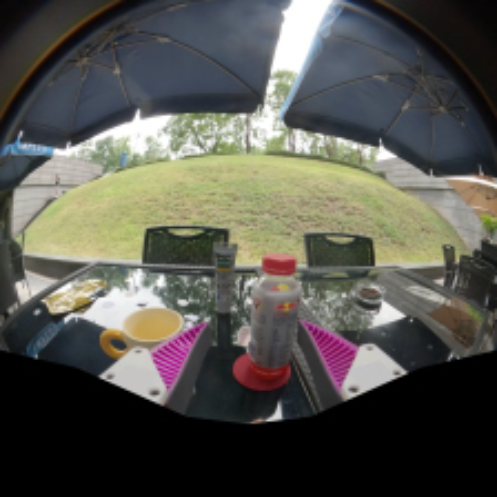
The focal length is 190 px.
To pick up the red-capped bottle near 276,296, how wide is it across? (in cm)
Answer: 5 centimeters
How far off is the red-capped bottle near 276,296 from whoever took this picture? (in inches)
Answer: 8 inches
